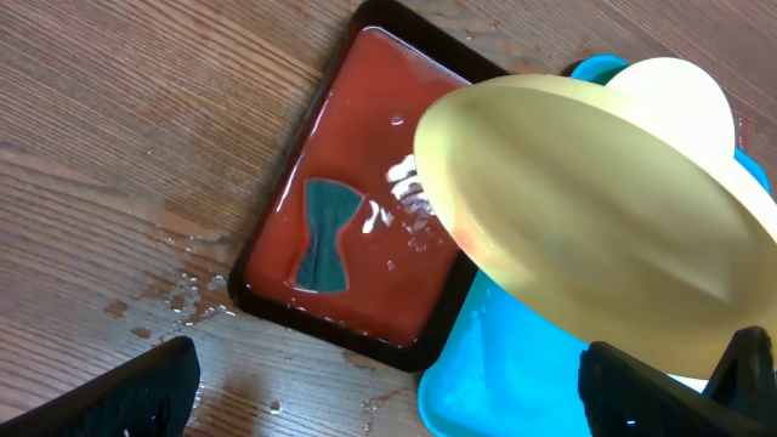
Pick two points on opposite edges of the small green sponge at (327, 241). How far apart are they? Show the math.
Actual span ≈ 9.7 cm
Edges: (321, 292), (335, 182)
Span in the image = sqrt((335 - 321)^2 + (292 - 182)^2) = 111 px
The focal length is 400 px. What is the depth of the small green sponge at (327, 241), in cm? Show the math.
Distance from the camera = focal length * actual span / span in the image = 400 * 9.7 / 111 = 35.0 cm
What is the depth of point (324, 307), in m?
0.350
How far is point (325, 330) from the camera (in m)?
0.348
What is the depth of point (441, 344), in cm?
35.8
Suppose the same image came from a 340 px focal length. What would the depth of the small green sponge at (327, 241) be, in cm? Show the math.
Distance from the camera = focal length * actual span / span in the image = 340 * 9.7 / 111 = 29.7 cm
